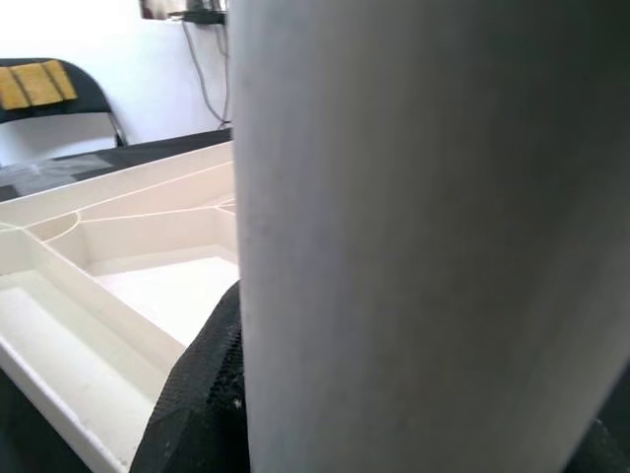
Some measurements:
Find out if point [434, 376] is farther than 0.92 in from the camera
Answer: Yes.
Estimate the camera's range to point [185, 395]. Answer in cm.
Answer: 6.1 cm.
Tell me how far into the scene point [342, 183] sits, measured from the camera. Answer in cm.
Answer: 4.8 cm.
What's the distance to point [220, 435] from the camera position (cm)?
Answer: 5.9 cm.
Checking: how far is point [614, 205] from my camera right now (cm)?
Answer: 4.7 cm.
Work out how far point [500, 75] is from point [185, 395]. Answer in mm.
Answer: 60 mm.
